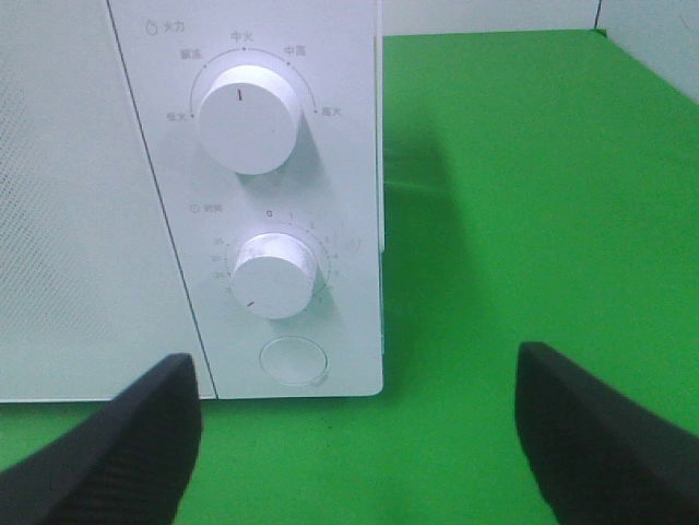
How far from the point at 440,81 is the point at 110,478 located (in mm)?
764

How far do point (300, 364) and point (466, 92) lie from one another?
0.563 m

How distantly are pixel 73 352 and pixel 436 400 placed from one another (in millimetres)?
197

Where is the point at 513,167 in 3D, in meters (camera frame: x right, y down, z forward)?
(0.167, -0.077, 0.558)

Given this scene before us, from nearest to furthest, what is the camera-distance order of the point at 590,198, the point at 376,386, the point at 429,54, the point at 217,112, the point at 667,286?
the point at 217,112, the point at 376,386, the point at 667,286, the point at 590,198, the point at 429,54

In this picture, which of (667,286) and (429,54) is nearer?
(667,286)

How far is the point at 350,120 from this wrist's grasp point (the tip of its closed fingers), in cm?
12.0

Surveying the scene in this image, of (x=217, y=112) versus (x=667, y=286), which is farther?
(x=667, y=286)

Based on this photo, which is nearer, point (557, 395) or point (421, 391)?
point (557, 395)

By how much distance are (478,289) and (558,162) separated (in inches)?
9.43

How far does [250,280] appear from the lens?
0.771 feet

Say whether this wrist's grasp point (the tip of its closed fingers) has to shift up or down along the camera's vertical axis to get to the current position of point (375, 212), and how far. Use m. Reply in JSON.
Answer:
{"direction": "up", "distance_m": 0.044}

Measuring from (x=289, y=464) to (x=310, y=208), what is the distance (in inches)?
5.44

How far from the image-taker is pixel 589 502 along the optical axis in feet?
0.291

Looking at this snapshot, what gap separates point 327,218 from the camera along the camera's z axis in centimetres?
23.5

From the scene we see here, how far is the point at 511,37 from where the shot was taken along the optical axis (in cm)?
96.8

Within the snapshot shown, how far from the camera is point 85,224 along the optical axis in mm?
241

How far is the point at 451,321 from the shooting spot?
1.217 ft

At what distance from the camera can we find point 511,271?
417mm

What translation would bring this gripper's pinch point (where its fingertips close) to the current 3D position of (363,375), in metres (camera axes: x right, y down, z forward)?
(0.007, 0.038, 0.167)

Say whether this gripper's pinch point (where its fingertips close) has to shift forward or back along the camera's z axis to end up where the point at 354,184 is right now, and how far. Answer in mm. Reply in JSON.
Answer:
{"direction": "forward", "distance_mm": 106}

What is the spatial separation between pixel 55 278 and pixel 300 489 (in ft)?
0.508

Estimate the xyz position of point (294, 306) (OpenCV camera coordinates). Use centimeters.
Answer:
(-2.5, 2.8, 24.2)

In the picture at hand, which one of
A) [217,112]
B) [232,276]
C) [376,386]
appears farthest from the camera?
[376,386]

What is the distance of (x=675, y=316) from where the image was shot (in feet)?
1.231

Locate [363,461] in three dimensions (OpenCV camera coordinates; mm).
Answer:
(7, 112, 283)

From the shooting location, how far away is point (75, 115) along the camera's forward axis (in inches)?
8.43
